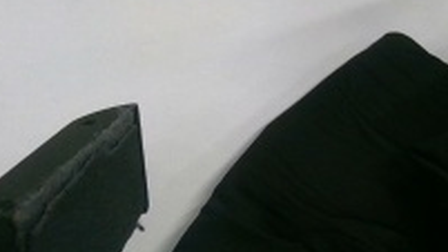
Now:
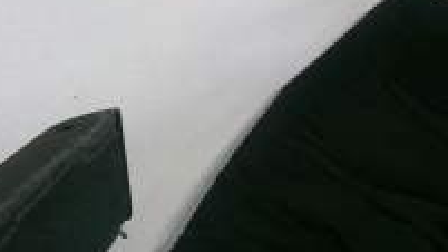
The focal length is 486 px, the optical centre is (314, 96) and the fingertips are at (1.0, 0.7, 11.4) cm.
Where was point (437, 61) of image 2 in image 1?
[410, 106]
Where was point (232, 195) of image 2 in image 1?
[215, 220]
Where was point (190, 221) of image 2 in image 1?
[177, 245]
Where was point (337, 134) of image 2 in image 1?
[312, 168]
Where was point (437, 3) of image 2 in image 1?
[411, 55]
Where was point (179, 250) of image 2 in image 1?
out of view
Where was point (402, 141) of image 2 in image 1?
[372, 177]
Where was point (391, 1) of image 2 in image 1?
[370, 50]
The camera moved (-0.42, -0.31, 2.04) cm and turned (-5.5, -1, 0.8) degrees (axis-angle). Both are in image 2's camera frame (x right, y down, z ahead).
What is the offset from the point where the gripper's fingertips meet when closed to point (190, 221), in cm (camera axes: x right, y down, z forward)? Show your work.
Match in image 1: (177, 245)
Lens distortion: small
Without the rotation = (177, 245) rotated by (5.5, 1, -0.8) degrees = (191, 196)
Parallax in y = 196 - 221 = -25 px
Pixels from centre = 196 - 96 = 100 px
Depth = (focal length · move down - pixels from centre · move ahead) / parallax = (486 · (-0.31) - 100 · 2.04) / (-25) = (-150.66 - 204) / (-25) = -354.66 / (-25) = 14.2 cm
Right of the camera = (x - centre x) · depth / focal length = (190 - 314) · 14.2 / 486 = -3.6 cm
Down from the camera = (y - centre y) · depth / focal length = (221 - 96) · 14.2 / 486 = 3.7 cm
From the fingertips = (right, down, depth) - fingertips = (-3.6, 3.7, 14.2) - (1.0, 0.7, 11.4) = (-4.6, 3.0, 2.8) cm
Is that point where the fingertips would close? no
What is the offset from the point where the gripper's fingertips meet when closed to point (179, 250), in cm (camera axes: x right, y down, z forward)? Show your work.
Match in image 1: out of view, so can't triangulate
Depth by eye ≈ 13.3 cm
Right of the camera = (x - centre x) · depth / focal length = (179 - 314) · 13.3 / 486 = -3.7 cm
Down from the camera = (y - centre y) · depth / focal length = (250 - 96) · 13.3 / 486 = 4.2 cm
From the fingertips = (right, down, depth) - fingertips = (-3.7, 4.2, 13.3) - (1.0, 0.7, 11.4) = (-4.7, 3.5, 1.9) cm
Is that point where the fingertips would close? no
